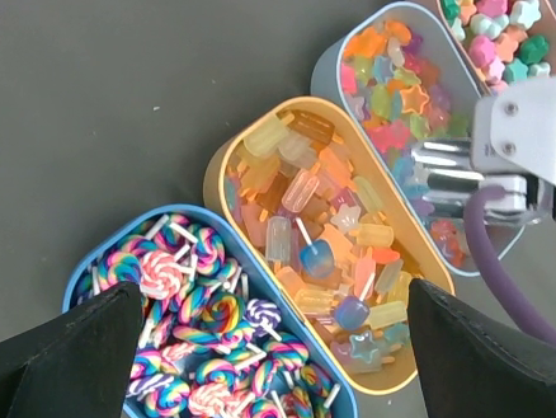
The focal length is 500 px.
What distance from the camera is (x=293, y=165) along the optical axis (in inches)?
12.29

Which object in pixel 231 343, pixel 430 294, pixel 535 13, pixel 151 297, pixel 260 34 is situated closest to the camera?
pixel 430 294

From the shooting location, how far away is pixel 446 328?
4.51 inches

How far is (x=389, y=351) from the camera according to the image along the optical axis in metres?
0.336

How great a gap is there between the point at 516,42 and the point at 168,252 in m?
0.324

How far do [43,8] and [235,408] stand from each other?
0.827ft

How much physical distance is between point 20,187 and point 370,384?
23.7cm

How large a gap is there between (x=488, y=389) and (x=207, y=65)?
0.878 feet

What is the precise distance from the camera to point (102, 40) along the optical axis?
28.7 cm

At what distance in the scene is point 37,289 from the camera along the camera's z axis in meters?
0.265

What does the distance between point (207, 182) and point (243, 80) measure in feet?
0.253

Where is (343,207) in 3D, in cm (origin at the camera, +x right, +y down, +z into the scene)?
(4.3, -0.1, 32.8)

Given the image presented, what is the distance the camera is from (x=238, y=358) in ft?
0.947

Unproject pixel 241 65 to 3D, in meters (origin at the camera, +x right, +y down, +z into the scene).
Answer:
(-0.024, -0.092, 0.324)

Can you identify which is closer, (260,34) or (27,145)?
(27,145)

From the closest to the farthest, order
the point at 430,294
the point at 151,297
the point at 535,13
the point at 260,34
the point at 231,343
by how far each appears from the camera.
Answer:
the point at 430,294 → the point at 151,297 → the point at 231,343 → the point at 260,34 → the point at 535,13

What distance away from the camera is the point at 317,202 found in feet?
1.043

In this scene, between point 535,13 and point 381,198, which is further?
point 535,13

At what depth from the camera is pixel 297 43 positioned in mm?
342

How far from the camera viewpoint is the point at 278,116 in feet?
1.002

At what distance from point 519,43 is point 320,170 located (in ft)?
0.721

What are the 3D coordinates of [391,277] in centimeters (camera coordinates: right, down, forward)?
(7.8, 4.7, 34.1)

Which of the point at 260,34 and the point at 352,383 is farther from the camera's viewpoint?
the point at 260,34
